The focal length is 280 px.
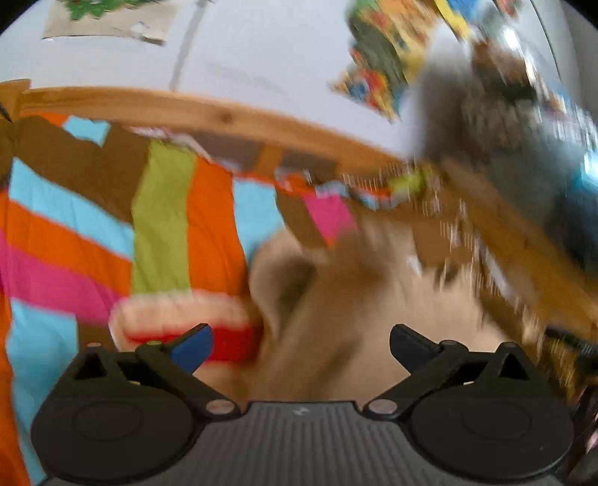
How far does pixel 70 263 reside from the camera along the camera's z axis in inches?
7.23

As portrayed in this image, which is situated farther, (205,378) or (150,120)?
(150,120)

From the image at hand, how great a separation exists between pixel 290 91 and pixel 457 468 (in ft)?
1.957

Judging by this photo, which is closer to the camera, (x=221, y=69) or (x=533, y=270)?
(x=221, y=69)

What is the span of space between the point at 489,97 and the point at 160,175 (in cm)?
74.0

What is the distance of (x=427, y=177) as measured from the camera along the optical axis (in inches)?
23.78

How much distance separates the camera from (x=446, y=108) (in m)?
0.674

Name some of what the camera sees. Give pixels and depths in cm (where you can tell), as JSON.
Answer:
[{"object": "beige garment", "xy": [336, 299]}, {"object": "colourful striped bedspread", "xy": [161, 224], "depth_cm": 31.3}, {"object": "wooden bed rail", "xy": [209, 112], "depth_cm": 39.7}]

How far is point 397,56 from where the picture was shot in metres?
0.513

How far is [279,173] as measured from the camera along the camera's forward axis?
1.750 feet

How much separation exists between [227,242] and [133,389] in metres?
0.346

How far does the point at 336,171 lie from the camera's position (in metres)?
0.586

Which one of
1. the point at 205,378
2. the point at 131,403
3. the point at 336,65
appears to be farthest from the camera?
the point at 336,65

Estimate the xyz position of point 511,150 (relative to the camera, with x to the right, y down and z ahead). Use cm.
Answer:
(49.1, -25.4, 47.7)

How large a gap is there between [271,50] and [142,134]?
0.943 ft

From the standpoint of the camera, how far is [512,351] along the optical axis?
2.85 inches

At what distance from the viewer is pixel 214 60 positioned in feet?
1.276

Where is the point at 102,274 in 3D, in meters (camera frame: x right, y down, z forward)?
(-0.193, 0.016, 0.217)
